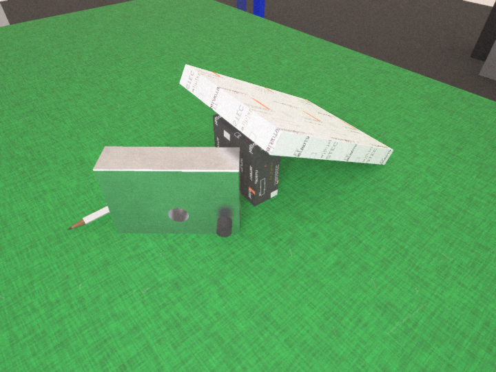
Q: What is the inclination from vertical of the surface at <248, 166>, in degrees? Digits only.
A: 0
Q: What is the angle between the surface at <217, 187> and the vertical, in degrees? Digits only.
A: 0
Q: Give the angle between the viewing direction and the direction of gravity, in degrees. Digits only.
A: 47
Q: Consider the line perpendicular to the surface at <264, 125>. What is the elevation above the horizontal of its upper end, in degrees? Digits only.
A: 29
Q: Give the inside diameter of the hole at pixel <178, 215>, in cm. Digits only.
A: 2
